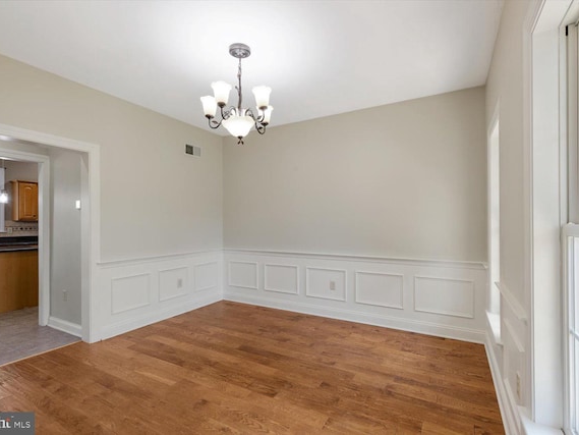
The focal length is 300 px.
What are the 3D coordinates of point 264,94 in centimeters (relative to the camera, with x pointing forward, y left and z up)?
(239, 20, 98)

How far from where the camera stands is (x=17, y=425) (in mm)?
1795

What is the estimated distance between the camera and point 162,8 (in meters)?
2.02

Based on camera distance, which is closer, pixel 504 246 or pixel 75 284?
pixel 504 246

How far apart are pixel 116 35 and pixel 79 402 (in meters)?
2.77

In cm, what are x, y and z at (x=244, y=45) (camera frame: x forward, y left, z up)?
(242, 36, 139)

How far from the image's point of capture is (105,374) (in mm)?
2588

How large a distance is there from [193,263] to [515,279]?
393 cm

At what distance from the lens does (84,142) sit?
3211 mm

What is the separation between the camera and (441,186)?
341 centimetres

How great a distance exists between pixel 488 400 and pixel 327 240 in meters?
2.40

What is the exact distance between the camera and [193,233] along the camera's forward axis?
4537 millimetres

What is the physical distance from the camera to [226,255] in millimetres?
4993

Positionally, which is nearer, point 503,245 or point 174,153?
point 503,245

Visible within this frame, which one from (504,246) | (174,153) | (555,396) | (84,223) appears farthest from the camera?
(174,153)

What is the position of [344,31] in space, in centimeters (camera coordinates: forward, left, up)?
(225, -41, 140)

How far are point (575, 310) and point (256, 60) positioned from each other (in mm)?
2706

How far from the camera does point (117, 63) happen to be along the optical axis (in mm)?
2741

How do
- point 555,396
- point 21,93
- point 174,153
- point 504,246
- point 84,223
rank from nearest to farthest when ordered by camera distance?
point 555,396
point 504,246
point 21,93
point 84,223
point 174,153

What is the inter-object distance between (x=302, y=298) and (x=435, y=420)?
2442 millimetres

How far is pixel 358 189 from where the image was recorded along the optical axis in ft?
12.8

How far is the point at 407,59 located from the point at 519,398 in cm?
259

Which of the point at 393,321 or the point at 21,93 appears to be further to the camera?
the point at 393,321
